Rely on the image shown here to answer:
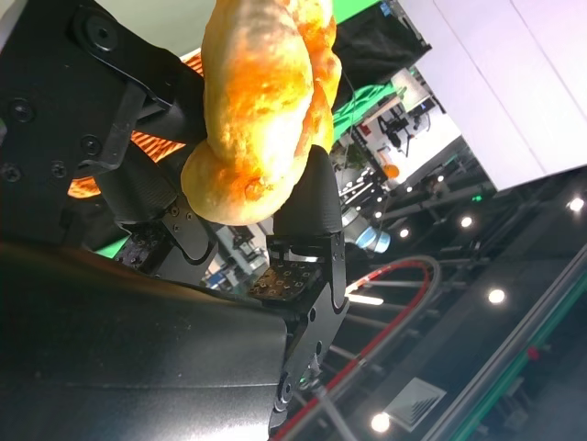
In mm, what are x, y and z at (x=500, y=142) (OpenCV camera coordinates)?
(1343, -511, 2348)

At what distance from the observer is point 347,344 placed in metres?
5.08

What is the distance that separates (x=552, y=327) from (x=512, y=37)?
2.15 m

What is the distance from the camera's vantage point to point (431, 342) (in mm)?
3673

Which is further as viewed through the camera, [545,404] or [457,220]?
[457,220]

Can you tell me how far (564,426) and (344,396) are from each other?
235.2cm

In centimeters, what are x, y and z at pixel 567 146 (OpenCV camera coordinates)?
(155.6, -42.3, 203.7)

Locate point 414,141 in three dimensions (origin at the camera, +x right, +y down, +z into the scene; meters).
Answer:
(1.913, -1.301, 5.877)

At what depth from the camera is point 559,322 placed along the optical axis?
277.4cm

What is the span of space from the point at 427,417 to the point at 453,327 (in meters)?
1.04

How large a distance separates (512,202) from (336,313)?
5464mm

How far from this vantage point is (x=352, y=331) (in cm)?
518.6

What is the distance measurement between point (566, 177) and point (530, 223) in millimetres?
832

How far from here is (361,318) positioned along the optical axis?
5.25m

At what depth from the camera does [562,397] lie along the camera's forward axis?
2380mm

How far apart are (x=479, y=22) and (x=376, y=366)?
3.59 m

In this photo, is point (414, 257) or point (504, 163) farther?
point (414, 257)

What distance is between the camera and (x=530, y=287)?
3.34 meters

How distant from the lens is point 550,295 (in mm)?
2884

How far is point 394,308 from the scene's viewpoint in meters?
4.92

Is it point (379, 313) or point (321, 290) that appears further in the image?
point (379, 313)

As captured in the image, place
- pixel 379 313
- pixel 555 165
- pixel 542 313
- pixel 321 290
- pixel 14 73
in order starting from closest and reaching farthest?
pixel 14 73
pixel 321 290
pixel 555 165
pixel 542 313
pixel 379 313

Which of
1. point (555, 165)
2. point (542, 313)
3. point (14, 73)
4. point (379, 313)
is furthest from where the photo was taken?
point (379, 313)
